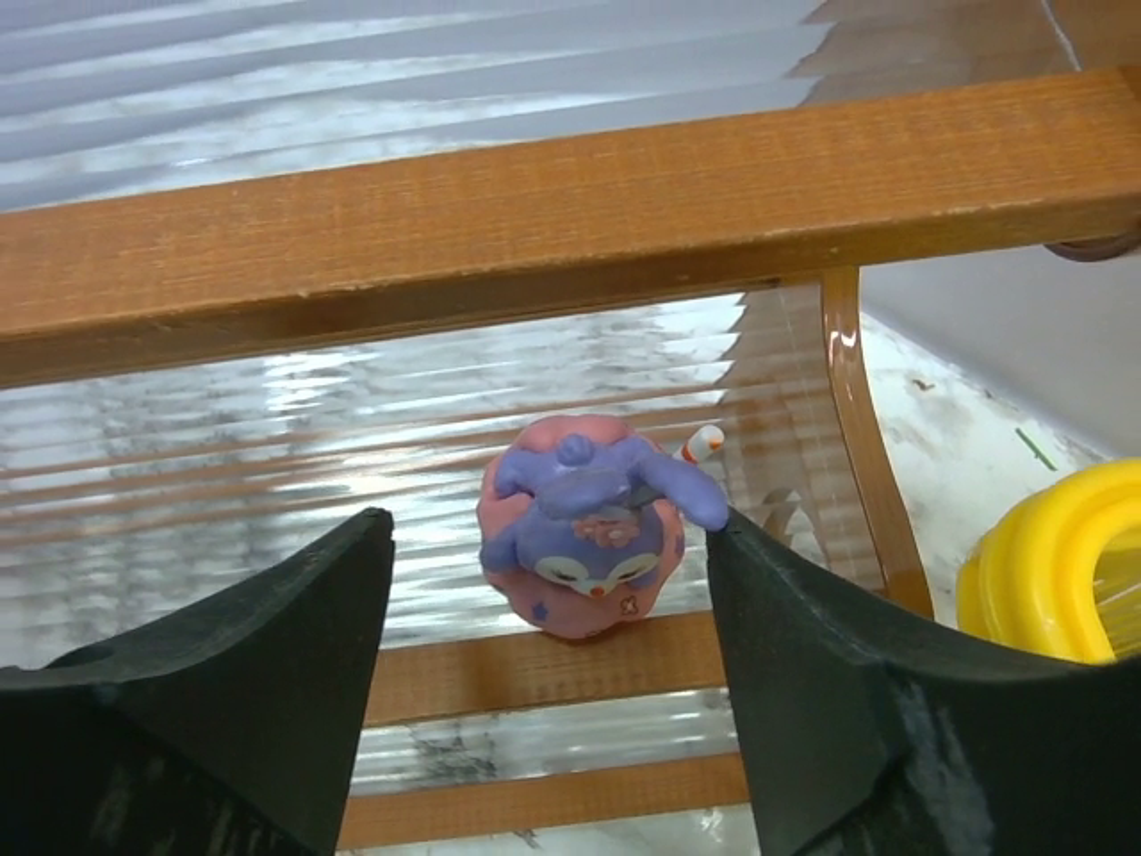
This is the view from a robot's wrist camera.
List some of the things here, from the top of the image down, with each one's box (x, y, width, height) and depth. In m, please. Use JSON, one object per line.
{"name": "wooden glass table", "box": [0, 0, 1141, 847], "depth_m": 0.417}
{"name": "purple toy figurine", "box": [476, 416, 253, 222], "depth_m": 0.149}
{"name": "yellow plastic ring", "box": [957, 458, 184, 205], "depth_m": 0.113}

